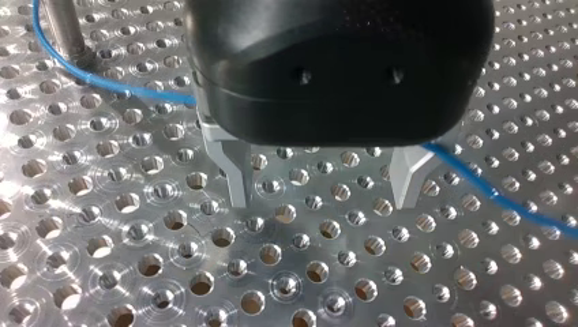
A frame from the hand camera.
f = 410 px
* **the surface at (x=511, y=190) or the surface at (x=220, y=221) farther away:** The surface at (x=511, y=190)
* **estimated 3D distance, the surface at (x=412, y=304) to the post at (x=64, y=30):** 18.9 cm
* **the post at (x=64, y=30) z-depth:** 18.2 cm
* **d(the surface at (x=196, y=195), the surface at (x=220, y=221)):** 1.5 cm
